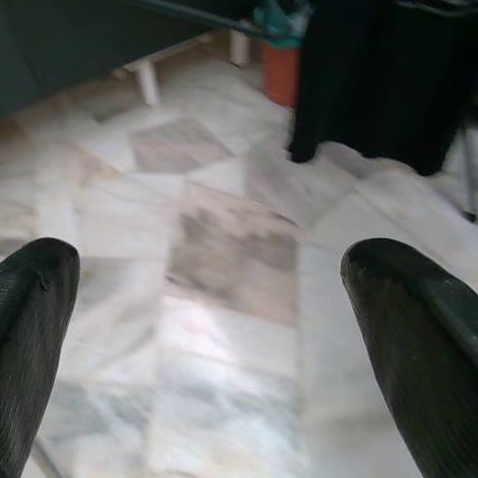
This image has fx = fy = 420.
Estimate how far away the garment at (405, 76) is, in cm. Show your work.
Real size ~ 32.6 cm
Opposite edges: (301, 66), (473, 83)
Size in the image = sqrt((473 - 301)**2 + (83 - 66)**2) = 173 px
Depth = focal length * real size / size in the image = 420 * 32.6 / 173 = 79.1 cm
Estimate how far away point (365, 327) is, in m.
0.094
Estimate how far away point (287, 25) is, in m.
0.920
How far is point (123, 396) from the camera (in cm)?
80.9
